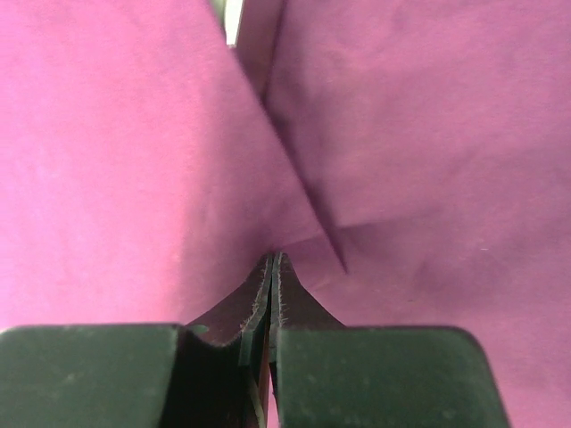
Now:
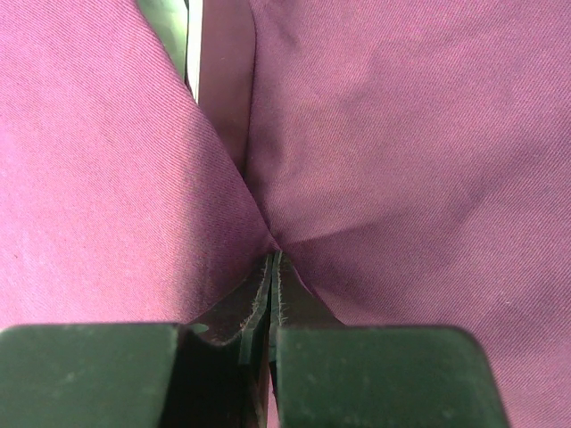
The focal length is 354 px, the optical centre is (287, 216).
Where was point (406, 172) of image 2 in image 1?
[412, 124]
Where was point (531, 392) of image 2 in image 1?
[493, 327]
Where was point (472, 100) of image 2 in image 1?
[479, 62]
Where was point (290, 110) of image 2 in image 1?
[314, 56]
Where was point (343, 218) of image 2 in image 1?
[350, 161]
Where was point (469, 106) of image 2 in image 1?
[476, 68]
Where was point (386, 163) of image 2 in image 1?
[395, 114]
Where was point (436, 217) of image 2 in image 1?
[433, 166]
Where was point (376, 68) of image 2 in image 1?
[398, 24]
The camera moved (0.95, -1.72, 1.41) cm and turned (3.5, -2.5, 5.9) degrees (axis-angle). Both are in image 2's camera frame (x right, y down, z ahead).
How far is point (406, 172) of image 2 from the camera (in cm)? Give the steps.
In image 1: (412, 124)
Lens distortion: small
Corrected for the turn = (412, 124) rotated by (-3.5, 2.5, -5.9) degrees = (418, 132)
Shift in y = 132 - 172 = -40 px
Pixels from centre = 132 - 216 = -84 px
Depth = (focal length * move down - pixels from centre * move ahead) / shift = (354 * (-1.72) - (-84) * 1.41) / (-40) = (-608.88 - (-118.44)) / (-40) = -490.44 / (-40) = 12.3 cm
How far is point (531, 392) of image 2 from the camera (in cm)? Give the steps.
In image 1: (493, 327)
Lens distortion: small
Corrected for the turn = (493, 327) rotated by (-3.5, 2.5, -5.9) degrees = (531, 331)
Shift in y = 331 - 392 = -61 px
Pixels from centre = 331 - 216 = 115 px
Depth = (focal length * move down - pixels from centre * move ahead) / shift = (354 * (-1.72) - 115 * 1.41) / (-61) = (-608.88 - 162.15) / (-61) = -771.03 / (-61) = 12.6 cm
